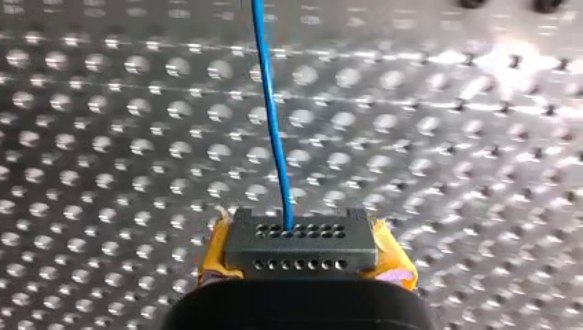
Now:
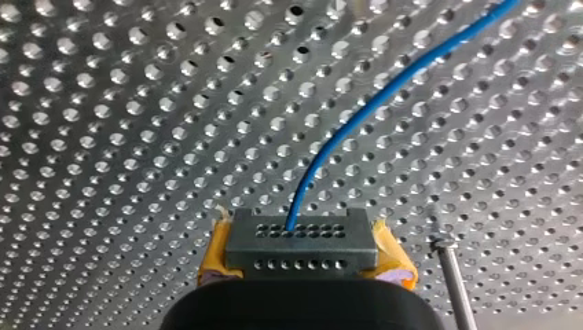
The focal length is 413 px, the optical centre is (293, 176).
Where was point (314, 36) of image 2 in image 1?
out of view
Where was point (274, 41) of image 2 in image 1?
out of view
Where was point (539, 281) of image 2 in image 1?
out of view
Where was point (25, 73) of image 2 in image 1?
out of view
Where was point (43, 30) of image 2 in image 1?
out of view
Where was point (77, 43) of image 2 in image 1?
out of view
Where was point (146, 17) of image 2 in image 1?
out of view
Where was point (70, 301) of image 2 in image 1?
out of view
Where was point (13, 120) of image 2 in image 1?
out of view
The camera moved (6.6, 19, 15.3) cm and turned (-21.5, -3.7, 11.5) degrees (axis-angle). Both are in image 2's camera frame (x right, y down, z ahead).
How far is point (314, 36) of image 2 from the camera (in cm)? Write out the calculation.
Same point in image 1: out of view, so can't triangulate
Depth by eye ~ 20.6 cm
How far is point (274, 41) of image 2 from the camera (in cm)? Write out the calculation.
Same point in image 1: out of view, so can't triangulate
Depth by eye ~ 20.8 cm
